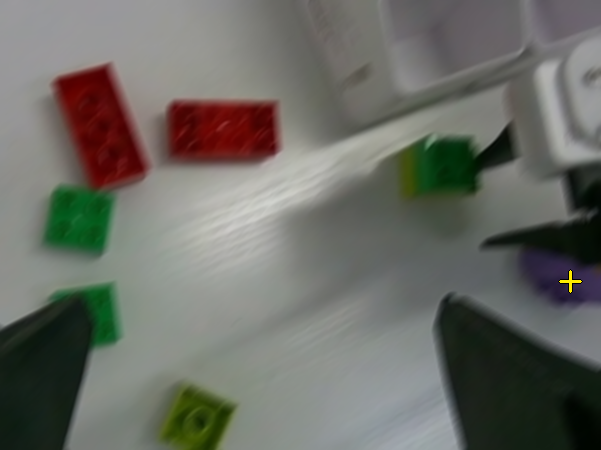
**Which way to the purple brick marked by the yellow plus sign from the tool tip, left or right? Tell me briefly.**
Easy: right.

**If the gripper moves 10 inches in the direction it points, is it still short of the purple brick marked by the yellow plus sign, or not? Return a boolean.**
False

